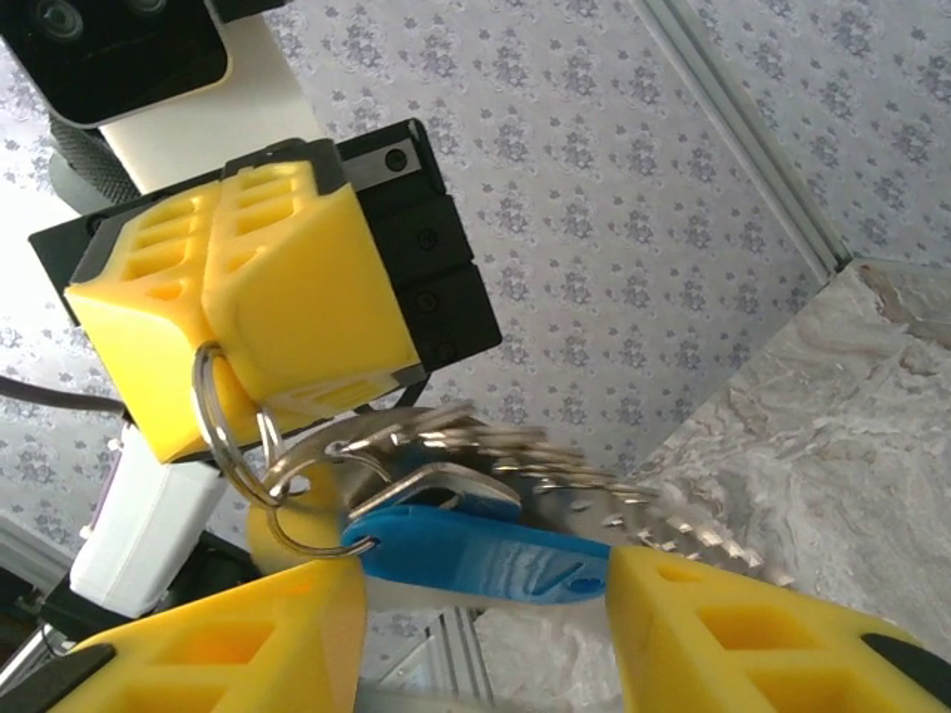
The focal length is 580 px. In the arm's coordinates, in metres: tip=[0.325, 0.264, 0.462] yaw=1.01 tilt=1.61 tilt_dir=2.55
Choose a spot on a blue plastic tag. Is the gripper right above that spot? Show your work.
Blue plastic tag: pixel (434, 548)
Going straight down, the gripper lands at: (484, 576)
Gap right in the picture: about -0.004 m
Gap up in the picture: about 0.002 m
Picture right, in the arm's axes = (cos(yaw), sin(yaw)) = (cos(1.01), sin(1.01)) = (0.532, 0.847)
Picture up, in the arm's axes = (-sin(yaw), cos(yaw)) = (-0.847, 0.532)
Move = gap right * picture right + gap up * picture up = -0.004 * (0.532, 0.847) + 0.002 * (-0.847, 0.532) = (-0.004, -0.002) m
New position = tip + move = (0.325, 0.264) + (-0.004, -0.002) = (0.321, 0.262) m
Length of the move = sqrt((-0.004)^2 + (-0.002)^2) = 0.004 m
Lined up (within 0.02 m)? 0.004 < 0.02, so yes
